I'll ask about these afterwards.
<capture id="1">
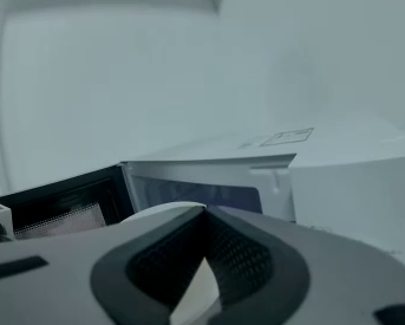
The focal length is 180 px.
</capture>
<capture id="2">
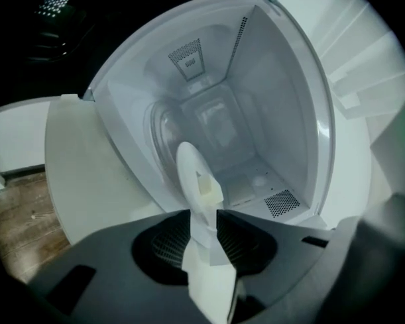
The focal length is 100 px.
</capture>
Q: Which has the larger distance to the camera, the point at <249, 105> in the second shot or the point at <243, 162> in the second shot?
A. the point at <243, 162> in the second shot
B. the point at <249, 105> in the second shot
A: A
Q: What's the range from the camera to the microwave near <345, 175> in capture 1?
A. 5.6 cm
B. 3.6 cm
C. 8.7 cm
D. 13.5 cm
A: C
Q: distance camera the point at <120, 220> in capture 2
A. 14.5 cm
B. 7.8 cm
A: B
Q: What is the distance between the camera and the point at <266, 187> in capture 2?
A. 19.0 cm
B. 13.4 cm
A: A
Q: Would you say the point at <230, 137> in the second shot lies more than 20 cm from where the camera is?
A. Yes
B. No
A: A
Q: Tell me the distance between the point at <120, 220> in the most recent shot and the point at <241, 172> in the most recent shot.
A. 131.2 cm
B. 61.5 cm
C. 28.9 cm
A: C
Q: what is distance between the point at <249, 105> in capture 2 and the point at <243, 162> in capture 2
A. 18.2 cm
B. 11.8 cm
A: A
